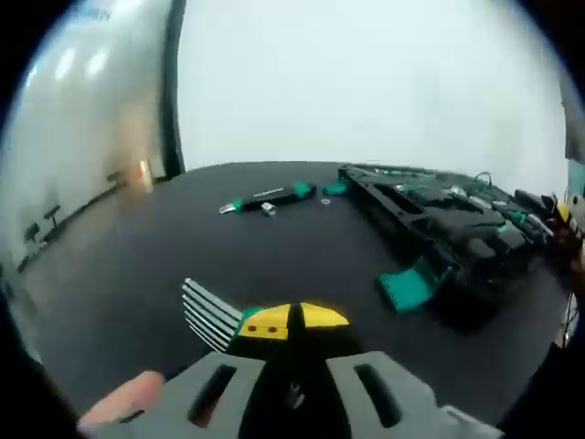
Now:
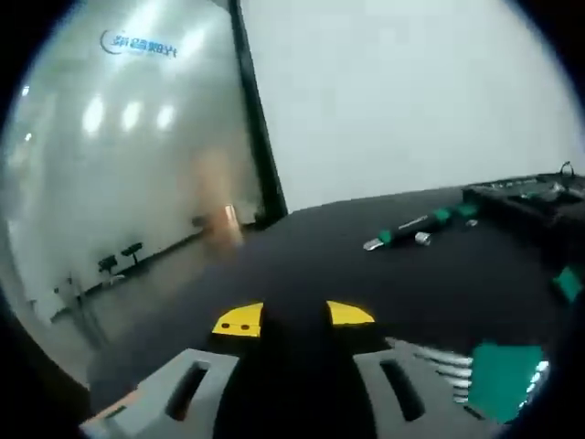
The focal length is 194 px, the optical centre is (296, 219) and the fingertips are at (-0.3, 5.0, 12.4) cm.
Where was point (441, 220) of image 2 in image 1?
[299, 195]
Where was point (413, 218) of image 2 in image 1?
[271, 188]
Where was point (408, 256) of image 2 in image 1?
[248, 222]
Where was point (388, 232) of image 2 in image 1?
[240, 198]
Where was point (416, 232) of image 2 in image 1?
[264, 202]
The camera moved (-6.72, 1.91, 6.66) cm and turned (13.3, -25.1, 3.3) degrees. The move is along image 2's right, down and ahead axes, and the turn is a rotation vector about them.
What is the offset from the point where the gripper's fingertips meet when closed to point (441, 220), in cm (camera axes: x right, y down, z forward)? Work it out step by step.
In image 1: (299, 195)
Lens distortion: too large to triangulate
Depth by eye ≈ 21.0 cm
Right of the camera ≈ 19.8 cm
Down from the camera ≈ 0.3 cm
Offset = (right, down, depth) − fingertips = (19.8, 0.3, 21.0) − (-0.3, 5.0, 12.4) = (20.1, -4.7, 8.6) cm
Between the fingers? no
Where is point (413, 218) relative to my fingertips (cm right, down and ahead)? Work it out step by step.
In image 1: (271, 188)
Lens distortion: too large to triangulate
Depth by eye ≈ 28.8 cm
Right of the camera ≈ 20.2 cm
Down from the camera ≈ -0.2 cm
Offset = (right, down, depth) − fingertips = (20.2, -0.2, 28.8) − (-0.3, 5.0, 12.4) = (20.5, -5.2, 16.4) cm
Between the fingers? no
